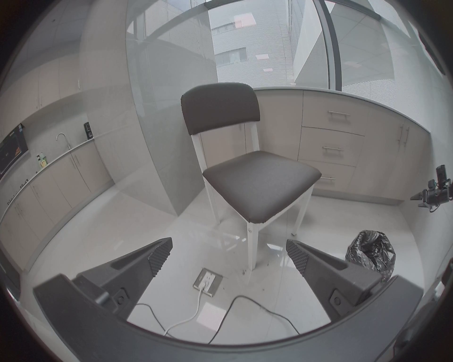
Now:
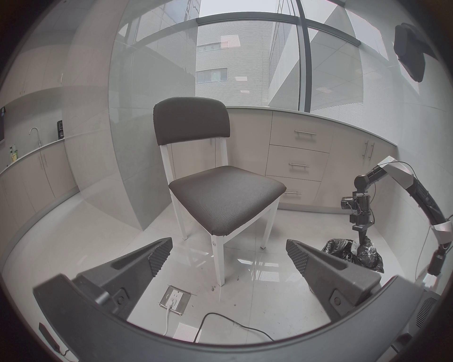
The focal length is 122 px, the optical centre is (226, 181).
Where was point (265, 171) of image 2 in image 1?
[298, 155]
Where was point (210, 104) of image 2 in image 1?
[237, 88]
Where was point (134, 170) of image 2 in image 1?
[166, 160]
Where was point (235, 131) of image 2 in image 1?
[264, 114]
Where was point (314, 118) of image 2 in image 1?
[346, 97]
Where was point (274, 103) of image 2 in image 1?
[301, 80]
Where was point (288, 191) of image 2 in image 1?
[322, 177]
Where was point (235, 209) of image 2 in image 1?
[271, 197]
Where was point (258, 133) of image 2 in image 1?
[289, 115]
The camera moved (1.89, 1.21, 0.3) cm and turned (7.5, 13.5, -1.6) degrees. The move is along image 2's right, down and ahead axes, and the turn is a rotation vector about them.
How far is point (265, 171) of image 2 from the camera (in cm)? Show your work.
Same point in image 1: (298, 155)
Lens distortion: too large to triangulate
Depth ≈ 86.8 cm
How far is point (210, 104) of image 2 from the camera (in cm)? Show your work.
Same point in image 1: (237, 88)
Lens distortion: too large to triangulate
Depth ≈ 53.8 cm
